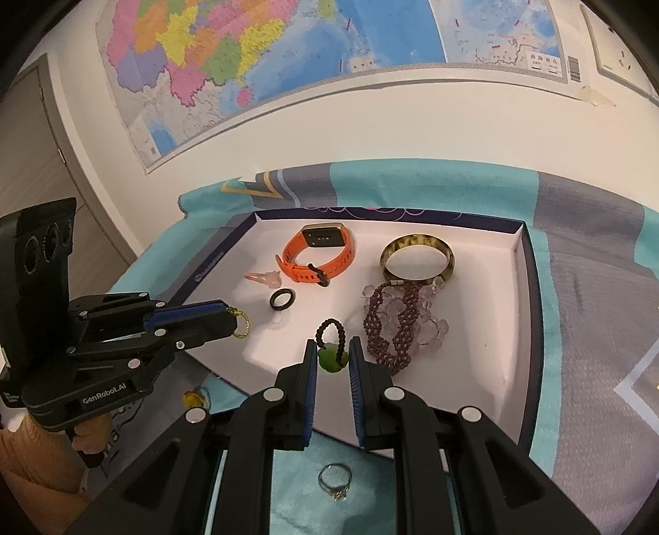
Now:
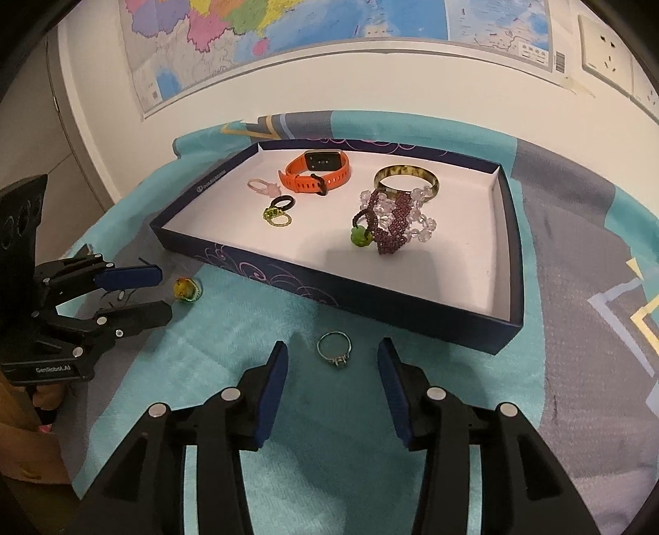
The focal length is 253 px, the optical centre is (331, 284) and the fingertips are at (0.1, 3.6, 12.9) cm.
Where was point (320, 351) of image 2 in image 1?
[323, 482]
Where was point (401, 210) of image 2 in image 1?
[408, 312]
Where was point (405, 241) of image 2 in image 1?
[411, 359]
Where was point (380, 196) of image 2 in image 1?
[385, 293]
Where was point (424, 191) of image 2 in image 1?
[435, 285]
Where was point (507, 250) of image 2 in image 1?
[529, 344]
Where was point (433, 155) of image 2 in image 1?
[446, 219]
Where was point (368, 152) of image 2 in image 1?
[372, 220]
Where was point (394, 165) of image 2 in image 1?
[403, 236]
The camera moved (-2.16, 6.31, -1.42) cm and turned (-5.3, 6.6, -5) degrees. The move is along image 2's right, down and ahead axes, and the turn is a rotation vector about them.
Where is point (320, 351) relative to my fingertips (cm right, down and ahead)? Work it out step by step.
Match in image 1: (323, 482)
Lens distortion: too large to triangulate
Depth ≈ 13.1 cm
Right of the camera = (x - centre x) · depth / focal length = (320 - 331) · 13.1 / 253 = -0.6 cm
Down from the camera = (y - centre y) · depth / focal length = (351 - 284) · 13.1 / 253 = 3.5 cm
From the fingertips = (right, down, depth) - fingertips = (-0.6, 3.5, 13.1) - (0.1, 3.6, 12.9) = (-0.7, -0.1, 0.2) cm
Between the fingers? yes
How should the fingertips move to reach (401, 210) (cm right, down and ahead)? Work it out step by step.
Match in image 1: (408, 312)
Lens distortion: too large to triangulate
Depth ≈ 17.8 cm
Right of the camera ≈ 5.3 cm
Down from the camera ≈ -5.5 cm
From the fingertips = (right, down, depth) - fingertips = (5.3, -5.5, 17.8) - (0.1, 3.6, 12.9) = (5.2, -9.1, 4.9) cm
Between the fingers? no
